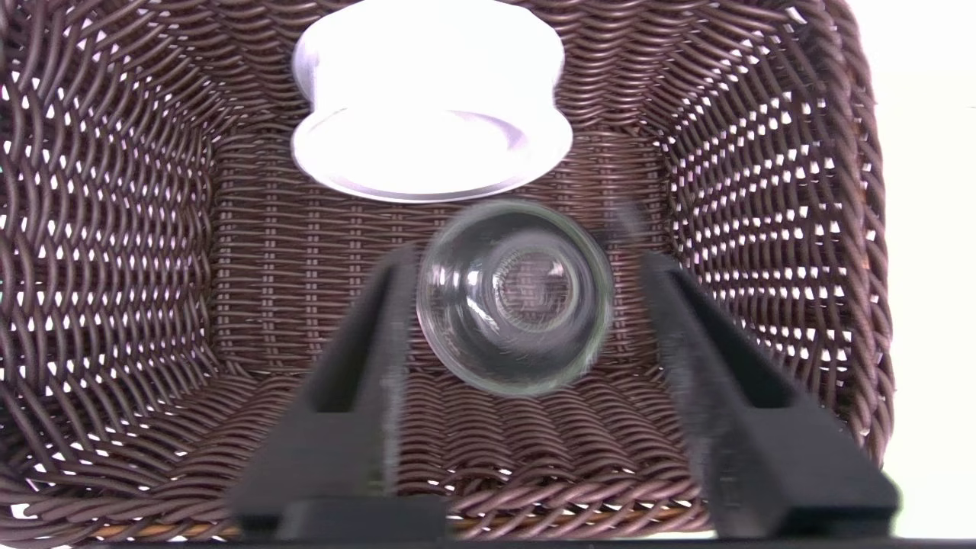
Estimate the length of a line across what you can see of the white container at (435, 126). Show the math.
Physical span ≈ 8.5 cm
Edges: (310, 101), (553, 101)
Span in pixels = 553 - 310 = 243 px
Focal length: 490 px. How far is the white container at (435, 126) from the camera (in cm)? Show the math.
Depth = focal length × physical span / span in pixels = 490 × 8.5 / 243 = 17.1 cm
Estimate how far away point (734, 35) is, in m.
0.196
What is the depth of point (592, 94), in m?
0.240
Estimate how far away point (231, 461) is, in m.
0.165
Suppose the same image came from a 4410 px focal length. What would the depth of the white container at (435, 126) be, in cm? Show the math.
Depth = focal length × physical span / span in pixels = 4410 × 8.5 / 243 = 154.3 cm
